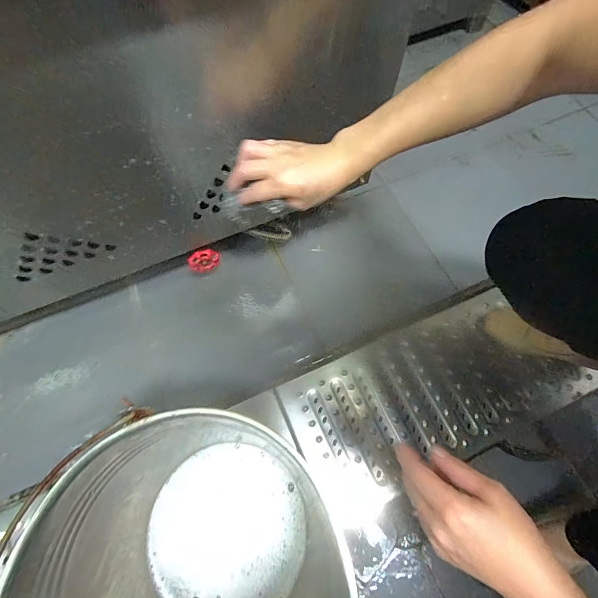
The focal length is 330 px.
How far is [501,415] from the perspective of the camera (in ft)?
1.938

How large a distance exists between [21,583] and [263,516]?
27.6cm

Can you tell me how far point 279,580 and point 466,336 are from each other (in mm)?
498

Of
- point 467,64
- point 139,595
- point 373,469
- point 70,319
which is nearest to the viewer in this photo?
point 467,64

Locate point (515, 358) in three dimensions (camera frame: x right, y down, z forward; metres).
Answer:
(0.404, 0.111, 0.622)

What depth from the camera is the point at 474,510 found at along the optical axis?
9.74 inches

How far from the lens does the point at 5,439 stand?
559mm

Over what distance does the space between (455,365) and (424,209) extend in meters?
0.320

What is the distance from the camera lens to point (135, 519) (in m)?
0.434

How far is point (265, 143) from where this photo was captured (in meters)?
0.365

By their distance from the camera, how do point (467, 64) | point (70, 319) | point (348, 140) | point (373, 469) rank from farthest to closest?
point (70, 319), point (373, 469), point (348, 140), point (467, 64)

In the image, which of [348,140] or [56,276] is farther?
[56,276]

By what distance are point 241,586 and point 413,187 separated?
0.728 m

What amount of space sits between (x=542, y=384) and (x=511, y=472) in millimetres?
172

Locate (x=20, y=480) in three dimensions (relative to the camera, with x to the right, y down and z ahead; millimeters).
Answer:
(-449, 292, 537)

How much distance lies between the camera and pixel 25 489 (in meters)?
0.533

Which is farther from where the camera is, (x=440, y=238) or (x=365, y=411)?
(x=440, y=238)

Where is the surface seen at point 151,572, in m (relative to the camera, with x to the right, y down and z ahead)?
(-0.201, 0.372, 0.453)

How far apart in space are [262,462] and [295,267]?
371 millimetres

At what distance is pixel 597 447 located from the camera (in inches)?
21.94

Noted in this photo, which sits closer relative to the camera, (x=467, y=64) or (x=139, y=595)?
(x=467, y=64)

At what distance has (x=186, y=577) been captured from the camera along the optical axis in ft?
1.482

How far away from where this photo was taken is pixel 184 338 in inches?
25.63
